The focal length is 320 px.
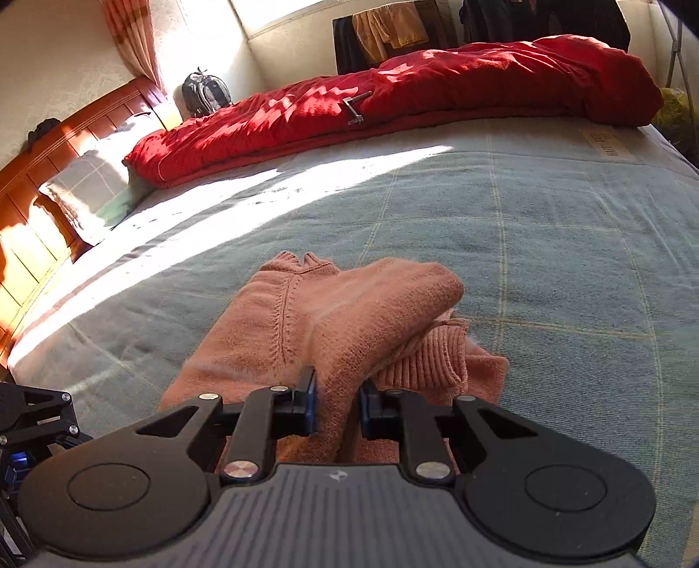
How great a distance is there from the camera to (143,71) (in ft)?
3.906

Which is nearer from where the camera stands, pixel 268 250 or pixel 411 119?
pixel 268 250

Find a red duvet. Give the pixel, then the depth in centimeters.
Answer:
(393,96), 62.2 centimeters

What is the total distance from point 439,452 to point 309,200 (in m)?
0.527

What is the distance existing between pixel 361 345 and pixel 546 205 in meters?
0.347

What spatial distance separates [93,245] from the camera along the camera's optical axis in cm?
100.0

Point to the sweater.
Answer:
(349, 315)

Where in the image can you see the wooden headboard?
(47,144)

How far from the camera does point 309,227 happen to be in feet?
1.552

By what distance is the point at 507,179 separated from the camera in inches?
15.50

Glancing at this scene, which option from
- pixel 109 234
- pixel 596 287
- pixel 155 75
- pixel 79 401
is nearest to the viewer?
pixel 596 287

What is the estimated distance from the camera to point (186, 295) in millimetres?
463

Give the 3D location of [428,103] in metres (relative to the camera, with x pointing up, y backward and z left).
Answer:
(0.431, -0.602, -0.198)

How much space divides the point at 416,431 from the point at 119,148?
1.531m

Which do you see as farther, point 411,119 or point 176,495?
point 411,119

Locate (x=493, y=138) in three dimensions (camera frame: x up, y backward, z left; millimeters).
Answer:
(296, -496, -285)

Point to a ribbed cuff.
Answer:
(423, 358)

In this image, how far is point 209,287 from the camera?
0.452 metres

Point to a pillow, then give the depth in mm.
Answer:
(96, 187), 979 mm

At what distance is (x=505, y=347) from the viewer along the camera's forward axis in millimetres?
237

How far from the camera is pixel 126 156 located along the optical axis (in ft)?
3.498

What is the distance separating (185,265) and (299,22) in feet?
7.587
